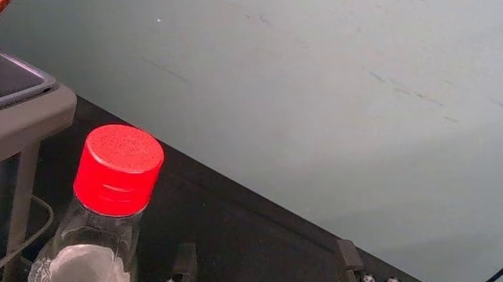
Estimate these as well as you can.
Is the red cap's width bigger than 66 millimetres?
No.
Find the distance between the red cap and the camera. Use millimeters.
Roughly 121 millimetres.
